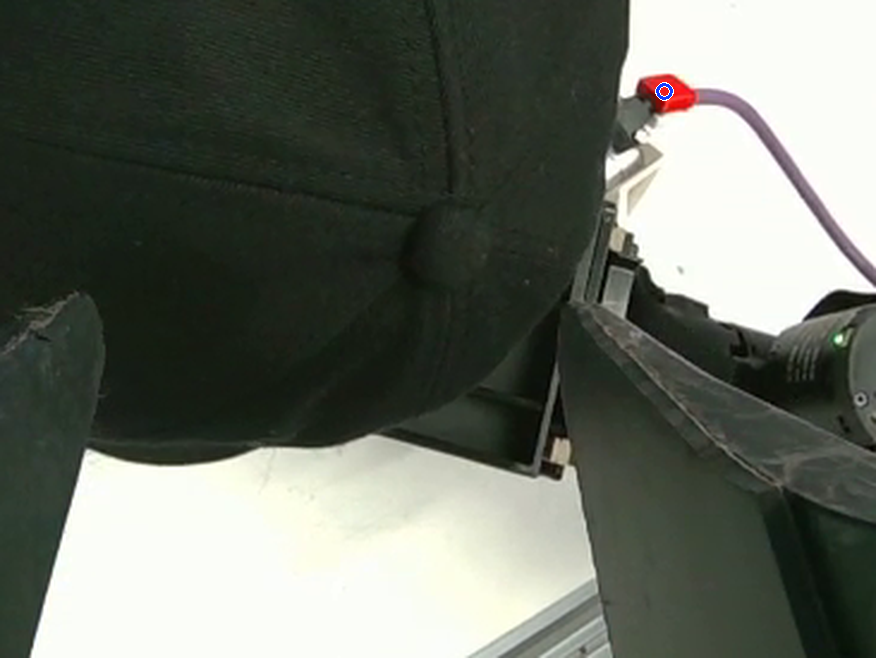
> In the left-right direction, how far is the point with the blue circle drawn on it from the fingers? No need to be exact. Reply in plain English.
13 centimetres right to line up with the point with the blue circle drawn on it.
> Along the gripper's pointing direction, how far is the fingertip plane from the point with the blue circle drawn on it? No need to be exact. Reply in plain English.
20 centimetres more.
